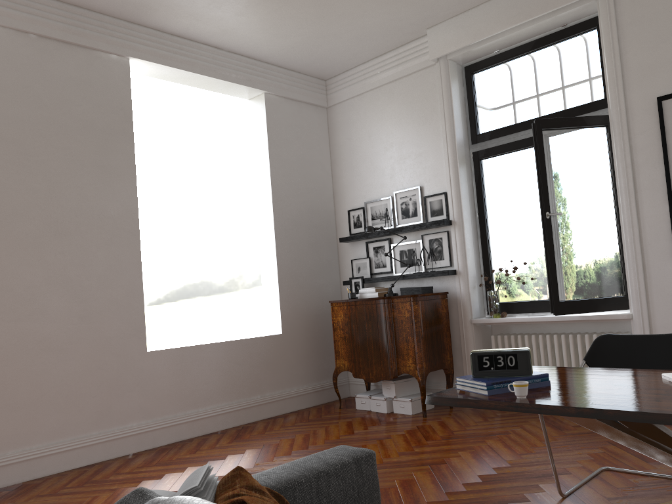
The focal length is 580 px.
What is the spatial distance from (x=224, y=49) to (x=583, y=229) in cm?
411

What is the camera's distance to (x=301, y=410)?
6559mm

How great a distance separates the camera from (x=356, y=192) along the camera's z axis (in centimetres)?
710

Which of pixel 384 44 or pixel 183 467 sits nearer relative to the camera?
pixel 183 467

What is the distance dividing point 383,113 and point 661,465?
15.0 ft

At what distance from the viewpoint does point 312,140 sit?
719cm

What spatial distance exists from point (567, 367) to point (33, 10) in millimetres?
4971

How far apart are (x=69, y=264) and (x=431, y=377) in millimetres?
3807

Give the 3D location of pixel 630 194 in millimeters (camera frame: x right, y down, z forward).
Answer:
(2477, -590, 4897)

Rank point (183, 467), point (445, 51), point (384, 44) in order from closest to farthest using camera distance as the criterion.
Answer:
point (183, 467) < point (445, 51) < point (384, 44)

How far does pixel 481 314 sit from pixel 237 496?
4.90 m

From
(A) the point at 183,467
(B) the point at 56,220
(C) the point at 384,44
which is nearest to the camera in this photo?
(A) the point at 183,467

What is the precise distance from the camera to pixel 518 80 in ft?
19.4

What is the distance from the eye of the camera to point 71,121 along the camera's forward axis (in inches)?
200

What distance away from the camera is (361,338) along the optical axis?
614cm

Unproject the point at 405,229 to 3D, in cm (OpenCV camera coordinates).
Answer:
(76, -39, 637)

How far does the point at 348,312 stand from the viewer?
20.6 feet

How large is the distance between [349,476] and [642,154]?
4.08 m

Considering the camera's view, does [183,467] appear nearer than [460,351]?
Yes

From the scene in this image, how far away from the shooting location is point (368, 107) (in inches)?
273

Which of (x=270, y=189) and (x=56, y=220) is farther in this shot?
(x=270, y=189)

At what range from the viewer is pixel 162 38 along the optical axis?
5.76 meters

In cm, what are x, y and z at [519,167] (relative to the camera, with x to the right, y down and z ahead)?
(186, -99, 592)
